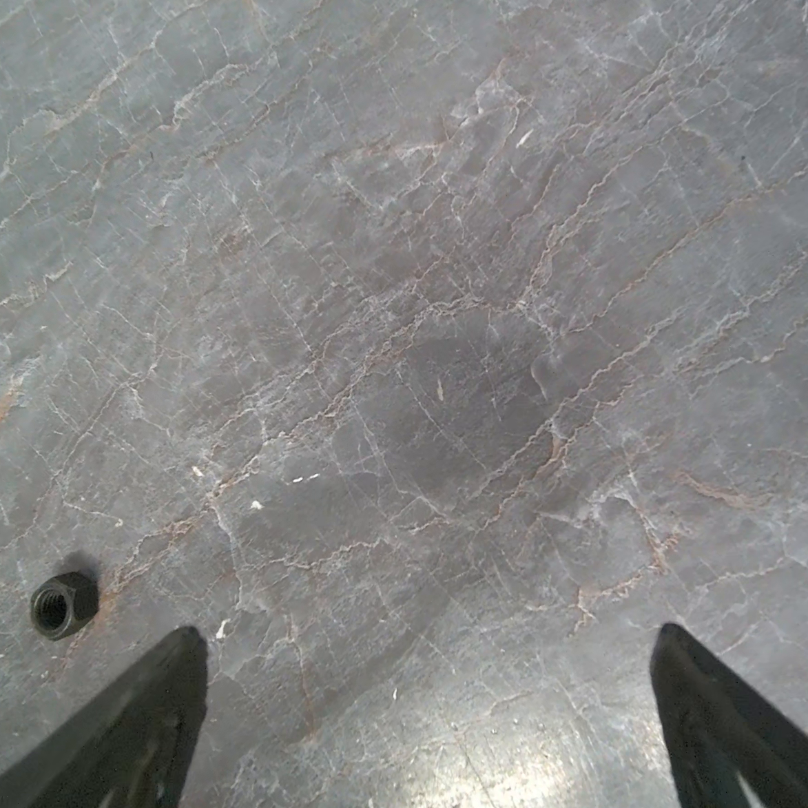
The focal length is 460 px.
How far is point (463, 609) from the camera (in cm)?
16.9
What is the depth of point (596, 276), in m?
0.175
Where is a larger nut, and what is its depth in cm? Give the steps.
Pixel: (65, 601)
Edge pixels: (48, 580), (80, 628)
Apparent size = sqrt((80 - 48)**2 + (628 - 580)**2) = 58 px
Real size ~ 2.2 cm
Depth = focal length * real size / apparent size = 460 * 2.2 / 58 = 17.4 cm
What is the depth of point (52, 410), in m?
0.209
